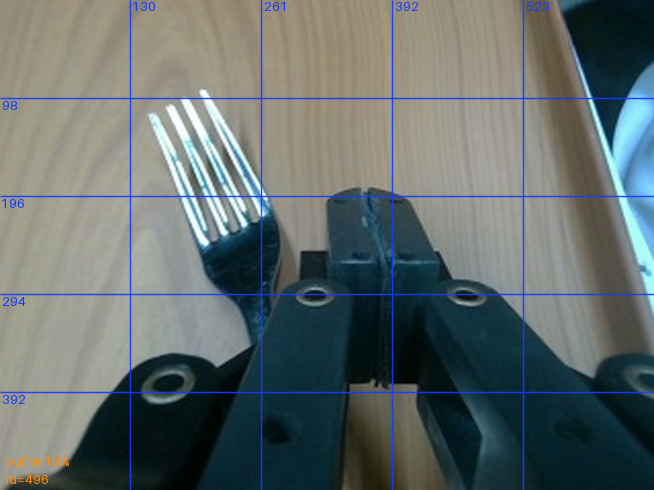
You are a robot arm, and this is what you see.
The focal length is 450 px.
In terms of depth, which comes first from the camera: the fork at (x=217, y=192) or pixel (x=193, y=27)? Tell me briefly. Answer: The fork at (x=217, y=192) is closer to the camera.
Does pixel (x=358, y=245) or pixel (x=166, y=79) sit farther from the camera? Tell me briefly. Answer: Looks like pixel (x=166, y=79).
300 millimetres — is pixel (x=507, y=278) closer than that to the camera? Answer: yes
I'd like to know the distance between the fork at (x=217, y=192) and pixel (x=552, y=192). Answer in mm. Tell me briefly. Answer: I'd say 96 millimetres.
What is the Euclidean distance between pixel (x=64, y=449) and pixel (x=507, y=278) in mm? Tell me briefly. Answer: roughly 124 millimetres
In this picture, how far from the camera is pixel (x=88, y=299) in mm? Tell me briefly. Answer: That's 131 millimetres.
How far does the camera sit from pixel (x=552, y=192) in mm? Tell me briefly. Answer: Looks like 118 millimetres.
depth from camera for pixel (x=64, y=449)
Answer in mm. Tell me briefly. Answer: 116 millimetres, roughly.
